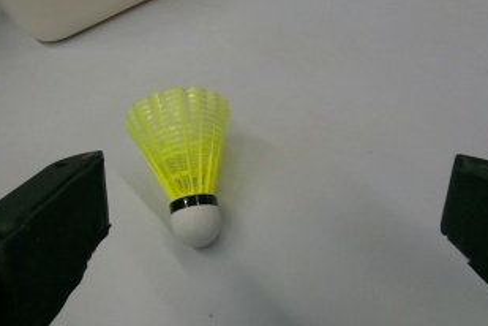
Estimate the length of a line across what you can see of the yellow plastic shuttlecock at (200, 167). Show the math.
Real size: about 7.3 cm
Edge pixels: (166, 91), (220, 212)
Apparent size = sqrt((220 - 166)^2 + (212 - 91)^2) = 133 px
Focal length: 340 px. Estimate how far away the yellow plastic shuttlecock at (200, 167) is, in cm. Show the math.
Depth = focal length * real size / apparent size = 340 * 7.3 / 133 = 18.7 cm
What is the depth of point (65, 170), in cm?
7.9
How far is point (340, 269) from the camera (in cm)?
16.6
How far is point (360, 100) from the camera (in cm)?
24.3
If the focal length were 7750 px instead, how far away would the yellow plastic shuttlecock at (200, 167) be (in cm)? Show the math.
Depth = focal length * real size / apparent size = 7750 * 7.3 / 133 = 425.4 cm
